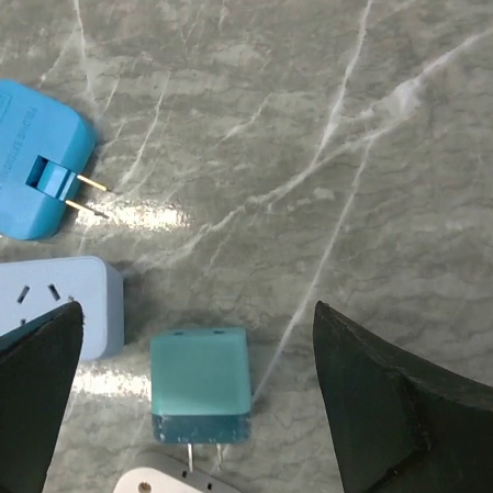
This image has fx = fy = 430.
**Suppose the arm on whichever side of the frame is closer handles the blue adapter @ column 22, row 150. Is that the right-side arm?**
no

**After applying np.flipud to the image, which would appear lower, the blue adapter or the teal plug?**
the blue adapter

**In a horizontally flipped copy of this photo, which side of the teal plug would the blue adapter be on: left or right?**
right

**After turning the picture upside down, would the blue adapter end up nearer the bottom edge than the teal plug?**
yes

